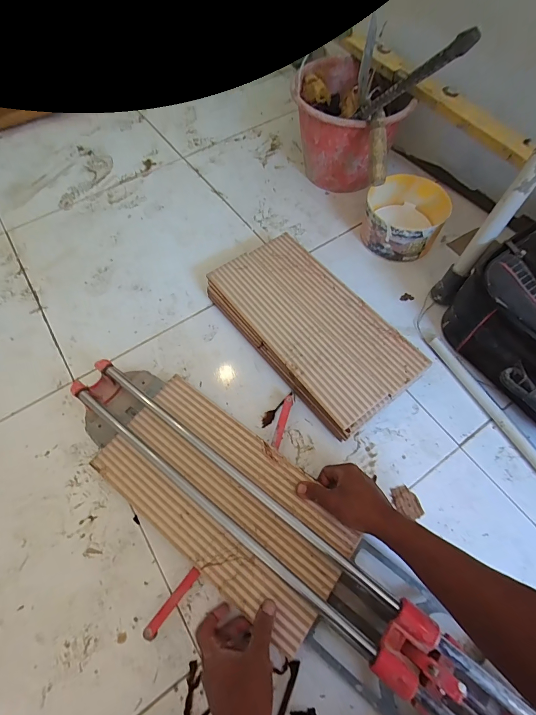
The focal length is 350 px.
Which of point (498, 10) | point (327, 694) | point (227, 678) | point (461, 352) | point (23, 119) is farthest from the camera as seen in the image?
point (23, 119)

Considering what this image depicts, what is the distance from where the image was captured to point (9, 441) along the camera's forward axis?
0.613 metres

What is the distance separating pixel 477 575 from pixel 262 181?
93.2 cm

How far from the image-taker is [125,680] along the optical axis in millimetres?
456

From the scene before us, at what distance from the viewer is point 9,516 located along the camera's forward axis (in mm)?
551

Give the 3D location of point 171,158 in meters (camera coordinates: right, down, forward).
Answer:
(-0.277, -0.570, 0.998)

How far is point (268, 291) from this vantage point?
0.677m

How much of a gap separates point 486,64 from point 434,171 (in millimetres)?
217

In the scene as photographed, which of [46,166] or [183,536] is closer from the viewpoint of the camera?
[183,536]

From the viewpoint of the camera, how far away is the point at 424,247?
749 millimetres

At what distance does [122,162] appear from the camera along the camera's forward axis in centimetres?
99.8

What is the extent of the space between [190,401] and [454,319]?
502 mm

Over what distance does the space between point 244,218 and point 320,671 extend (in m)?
0.869

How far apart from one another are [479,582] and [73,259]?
3.094ft

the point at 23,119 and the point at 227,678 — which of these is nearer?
the point at 227,678

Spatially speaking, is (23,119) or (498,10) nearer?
(498,10)

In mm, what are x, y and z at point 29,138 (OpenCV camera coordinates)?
(-735, -674, 1069)

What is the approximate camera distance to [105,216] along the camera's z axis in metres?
0.887

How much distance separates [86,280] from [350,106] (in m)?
0.730

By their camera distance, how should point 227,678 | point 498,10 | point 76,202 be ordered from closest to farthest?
point 227,678 < point 498,10 < point 76,202

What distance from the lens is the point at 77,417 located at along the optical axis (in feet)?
2.080

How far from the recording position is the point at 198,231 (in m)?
0.847

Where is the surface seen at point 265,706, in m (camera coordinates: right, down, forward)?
(-0.003, 0.373, 0.372)
